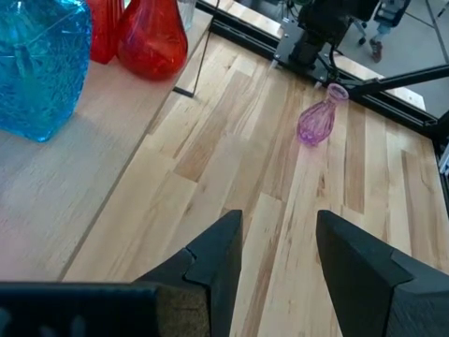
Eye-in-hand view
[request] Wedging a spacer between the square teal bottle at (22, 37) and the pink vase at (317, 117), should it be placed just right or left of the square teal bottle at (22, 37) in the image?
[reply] right
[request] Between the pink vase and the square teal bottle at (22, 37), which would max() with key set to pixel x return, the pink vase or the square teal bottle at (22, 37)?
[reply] the pink vase
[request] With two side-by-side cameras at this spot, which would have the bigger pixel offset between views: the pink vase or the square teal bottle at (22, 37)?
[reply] the square teal bottle
